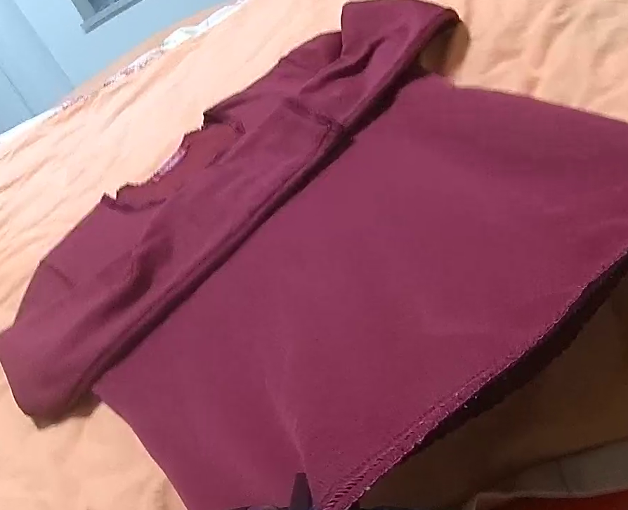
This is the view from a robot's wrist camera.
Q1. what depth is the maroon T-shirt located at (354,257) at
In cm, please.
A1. Roughly 32.4 centimeters.

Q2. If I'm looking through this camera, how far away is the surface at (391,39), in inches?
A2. Roughly 19.1 inches.

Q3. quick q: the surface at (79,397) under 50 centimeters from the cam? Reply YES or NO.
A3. YES

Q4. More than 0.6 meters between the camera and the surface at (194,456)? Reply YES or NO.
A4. NO

